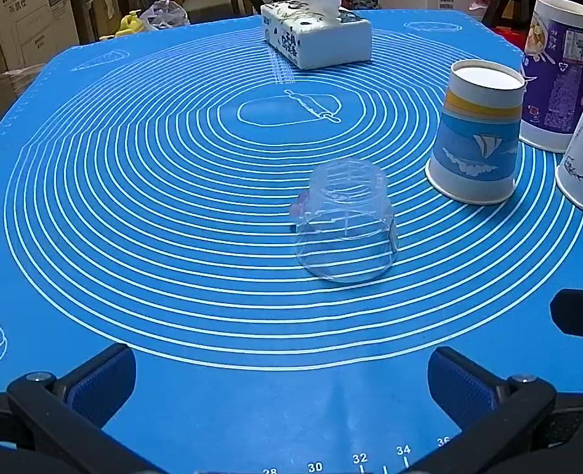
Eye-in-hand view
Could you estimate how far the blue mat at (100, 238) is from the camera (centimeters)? 30.1
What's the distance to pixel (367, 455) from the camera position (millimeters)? 185
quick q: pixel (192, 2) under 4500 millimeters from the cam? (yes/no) Yes
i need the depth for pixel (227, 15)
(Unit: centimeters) 220.9
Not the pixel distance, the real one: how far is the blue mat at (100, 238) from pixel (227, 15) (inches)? 88.4
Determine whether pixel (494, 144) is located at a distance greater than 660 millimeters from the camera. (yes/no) No
